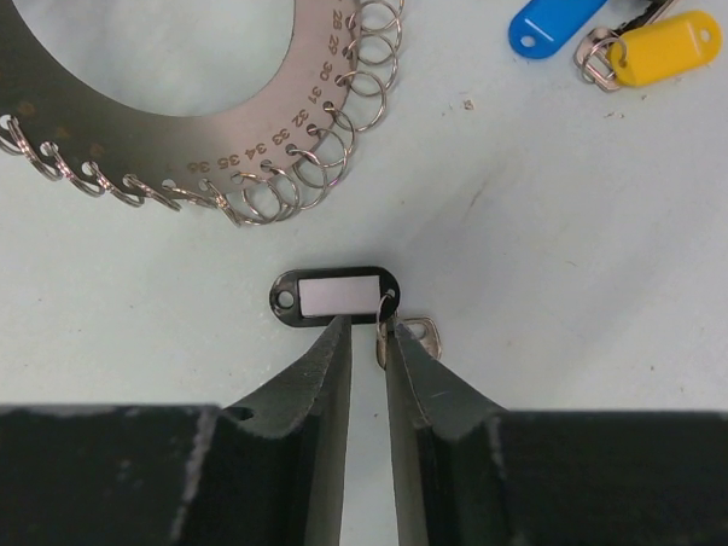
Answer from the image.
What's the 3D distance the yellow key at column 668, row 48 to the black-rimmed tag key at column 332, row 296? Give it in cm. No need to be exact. Best guess: 16 cm.
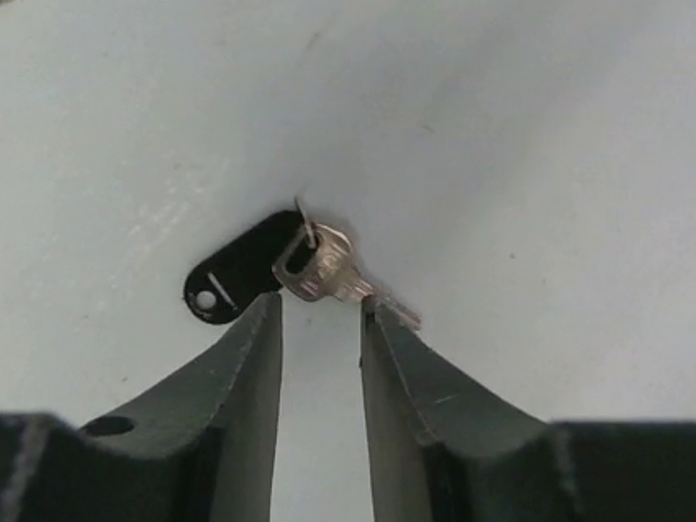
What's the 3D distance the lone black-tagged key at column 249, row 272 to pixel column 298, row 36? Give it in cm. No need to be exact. Best guess: 8 cm.
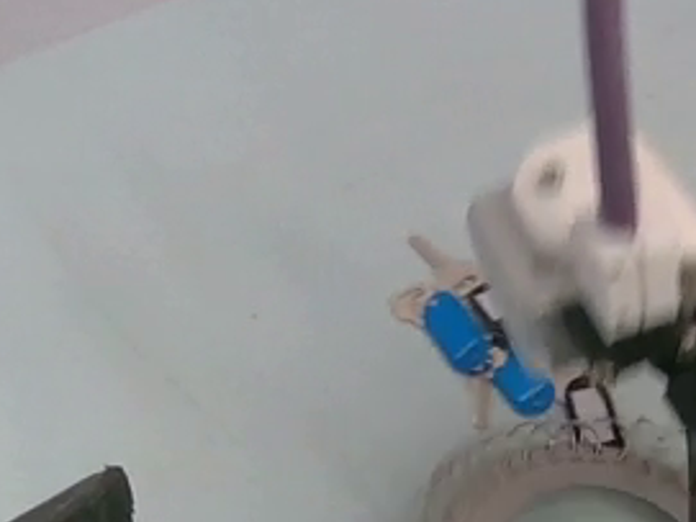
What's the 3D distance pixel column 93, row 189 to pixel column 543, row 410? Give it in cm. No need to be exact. Best guess: 29 cm.
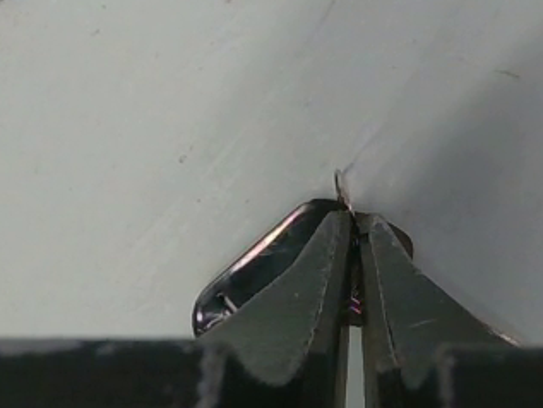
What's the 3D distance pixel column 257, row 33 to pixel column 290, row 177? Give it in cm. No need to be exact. Best guess: 4 cm.
